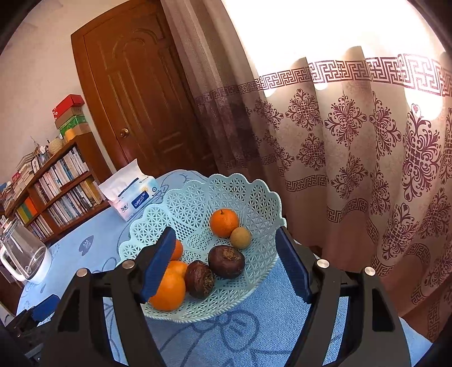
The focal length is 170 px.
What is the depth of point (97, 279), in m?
0.06
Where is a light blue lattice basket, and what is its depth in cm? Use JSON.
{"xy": [187, 208], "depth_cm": 28.3}
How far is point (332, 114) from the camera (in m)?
0.31
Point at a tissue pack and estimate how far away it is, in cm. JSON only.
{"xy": [129, 189], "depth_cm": 38.2}
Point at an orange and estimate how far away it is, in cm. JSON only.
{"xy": [223, 219], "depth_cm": 22.1}
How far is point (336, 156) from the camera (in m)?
0.36
